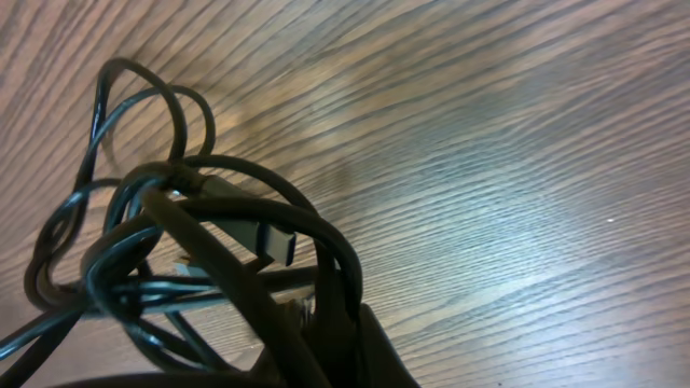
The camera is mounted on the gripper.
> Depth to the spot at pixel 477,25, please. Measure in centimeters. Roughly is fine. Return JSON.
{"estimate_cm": 15}
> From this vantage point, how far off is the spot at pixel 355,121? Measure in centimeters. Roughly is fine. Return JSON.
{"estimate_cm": 18}
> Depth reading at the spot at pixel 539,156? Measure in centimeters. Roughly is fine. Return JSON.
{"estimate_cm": 17}
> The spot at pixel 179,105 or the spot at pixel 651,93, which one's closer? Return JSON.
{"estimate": "spot at pixel 651,93"}
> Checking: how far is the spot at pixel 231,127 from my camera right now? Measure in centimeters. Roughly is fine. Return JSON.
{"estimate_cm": 20}
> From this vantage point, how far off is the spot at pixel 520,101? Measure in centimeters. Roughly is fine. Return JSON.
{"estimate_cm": 16}
